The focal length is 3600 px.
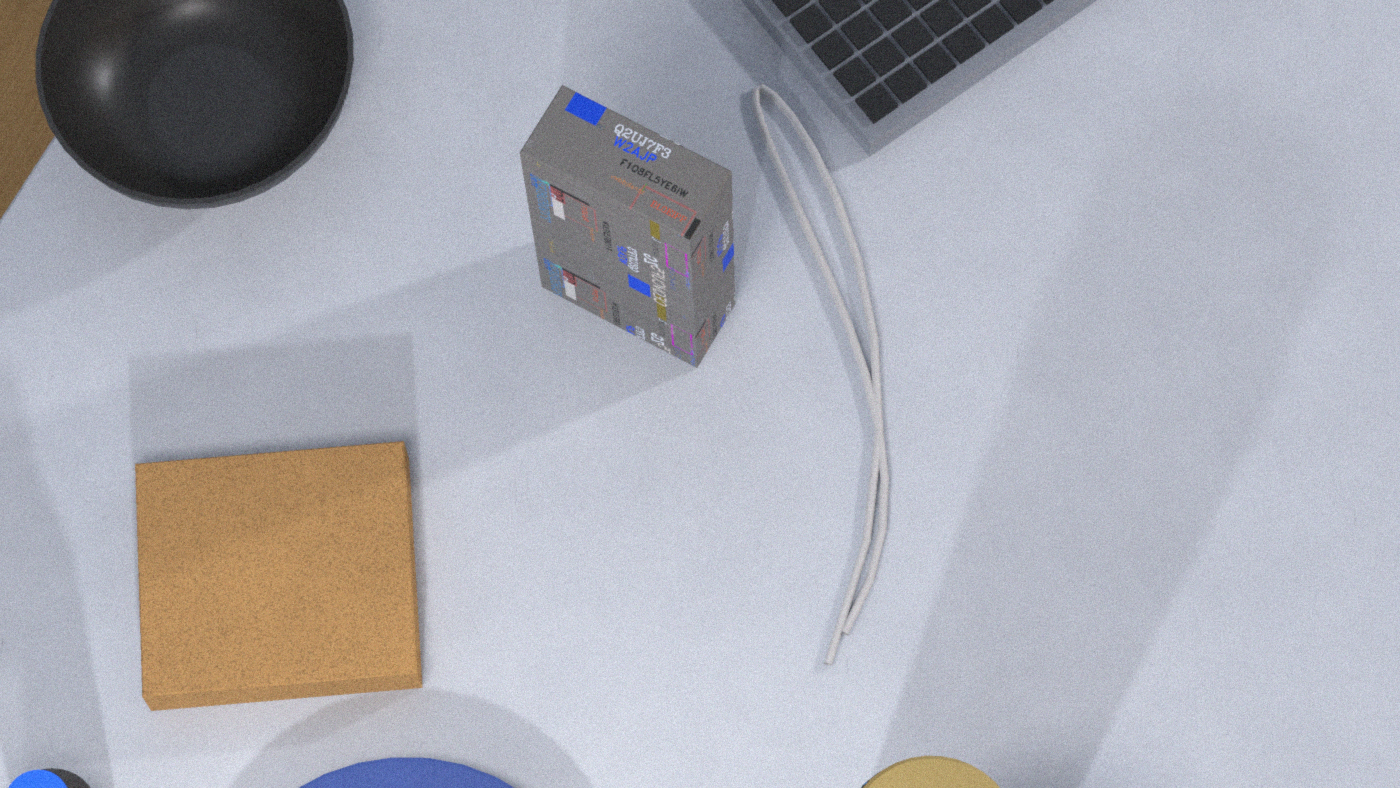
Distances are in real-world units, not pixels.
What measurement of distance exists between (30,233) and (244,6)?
0.17 m

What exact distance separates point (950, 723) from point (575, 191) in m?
0.32

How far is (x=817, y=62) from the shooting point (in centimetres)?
187.9

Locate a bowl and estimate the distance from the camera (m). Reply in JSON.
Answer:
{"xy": [193, 92], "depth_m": 1.891}

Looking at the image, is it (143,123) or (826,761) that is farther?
(143,123)

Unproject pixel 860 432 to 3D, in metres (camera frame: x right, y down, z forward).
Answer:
(0.081, 0.020, 1.823)

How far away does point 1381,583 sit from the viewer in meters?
1.79

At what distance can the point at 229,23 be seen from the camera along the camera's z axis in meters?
1.90

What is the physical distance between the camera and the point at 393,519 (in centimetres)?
178.2

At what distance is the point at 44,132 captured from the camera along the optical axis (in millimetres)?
2705

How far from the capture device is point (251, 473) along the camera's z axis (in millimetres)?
1792

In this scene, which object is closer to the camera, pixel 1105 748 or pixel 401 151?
pixel 1105 748

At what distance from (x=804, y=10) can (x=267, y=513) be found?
38.8 centimetres

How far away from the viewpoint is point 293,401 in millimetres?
1835

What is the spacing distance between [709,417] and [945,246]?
0.15 metres

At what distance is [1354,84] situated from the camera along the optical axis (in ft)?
6.18

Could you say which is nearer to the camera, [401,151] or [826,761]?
[826,761]

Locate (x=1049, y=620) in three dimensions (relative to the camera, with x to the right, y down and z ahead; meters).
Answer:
(0.174, 0.113, 1.788)
